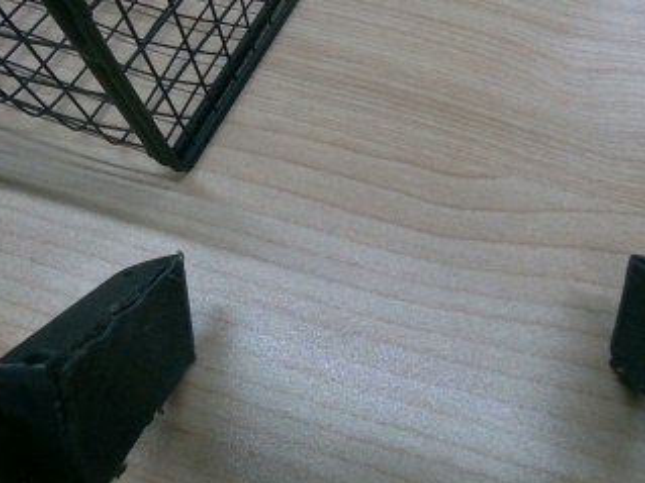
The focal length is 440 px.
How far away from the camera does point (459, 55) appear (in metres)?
0.134

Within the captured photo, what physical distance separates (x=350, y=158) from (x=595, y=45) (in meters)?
0.089

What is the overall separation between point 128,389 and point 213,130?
0.262 feet

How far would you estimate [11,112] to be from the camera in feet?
0.452

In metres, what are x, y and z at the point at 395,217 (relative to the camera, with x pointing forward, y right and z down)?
(0.110, 0.019, -0.006)

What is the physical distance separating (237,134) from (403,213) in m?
0.053

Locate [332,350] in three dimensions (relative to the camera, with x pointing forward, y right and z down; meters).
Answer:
(0.097, 0.002, 0.024)

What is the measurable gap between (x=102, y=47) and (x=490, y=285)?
93mm

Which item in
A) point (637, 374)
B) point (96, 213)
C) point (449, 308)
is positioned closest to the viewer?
point (637, 374)

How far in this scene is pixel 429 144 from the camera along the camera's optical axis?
0.392 feet

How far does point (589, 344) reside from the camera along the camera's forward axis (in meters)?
0.091

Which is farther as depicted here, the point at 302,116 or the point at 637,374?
the point at 302,116

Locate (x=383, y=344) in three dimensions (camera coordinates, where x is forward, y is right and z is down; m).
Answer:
(0.096, 0.014, 0.023)

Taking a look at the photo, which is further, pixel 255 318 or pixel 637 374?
pixel 255 318

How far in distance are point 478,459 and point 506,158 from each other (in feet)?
0.247

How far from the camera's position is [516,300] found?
98 mm

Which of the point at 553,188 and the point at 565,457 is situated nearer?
the point at 565,457

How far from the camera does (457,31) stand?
139mm

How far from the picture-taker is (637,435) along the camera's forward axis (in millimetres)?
83

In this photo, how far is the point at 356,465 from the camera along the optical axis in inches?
3.38

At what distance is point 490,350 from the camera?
0.306 ft

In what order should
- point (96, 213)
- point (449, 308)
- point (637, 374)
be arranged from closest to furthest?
point (637, 374) < point (449, 308) < point (96, 213)

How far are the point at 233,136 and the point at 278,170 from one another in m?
0.018
